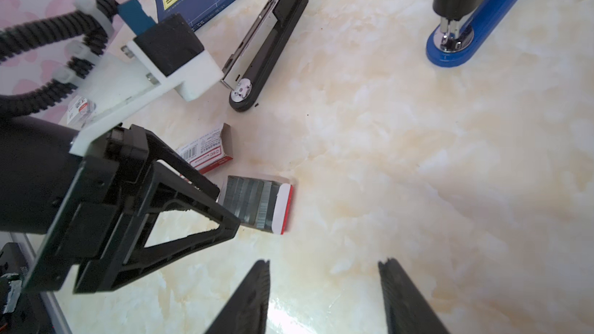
**Question:** Which direction, left or right, would a camera pan that heads toward the small white red-labelled box at pixel x=207, y=152?
**Answer:** left

**Question:** If this image were split down the middle into two tiles, which tile would hold the small white red-labelled box at pixel x=207, y=152, right or left?
**Answer:** left

